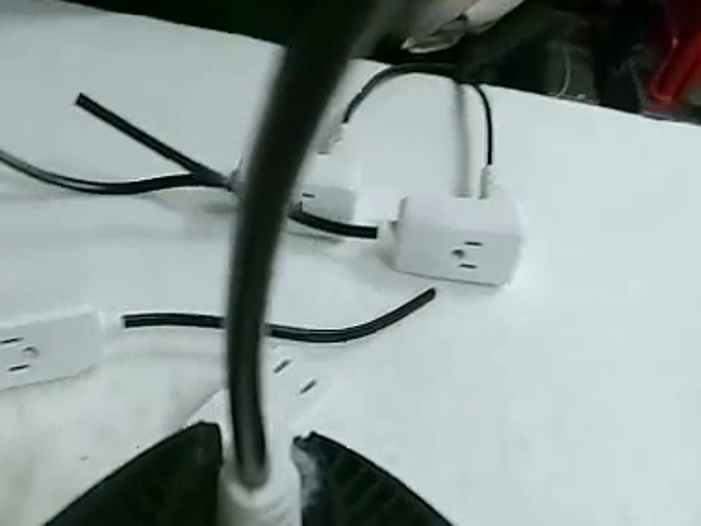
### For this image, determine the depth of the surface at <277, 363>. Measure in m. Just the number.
0.278

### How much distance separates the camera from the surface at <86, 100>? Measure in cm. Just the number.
30.6

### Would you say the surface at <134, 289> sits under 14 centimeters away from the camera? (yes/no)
No

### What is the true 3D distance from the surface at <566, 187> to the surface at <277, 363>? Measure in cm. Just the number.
19.2

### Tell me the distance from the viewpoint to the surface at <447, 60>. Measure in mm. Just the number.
585

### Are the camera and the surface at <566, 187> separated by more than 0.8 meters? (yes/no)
No

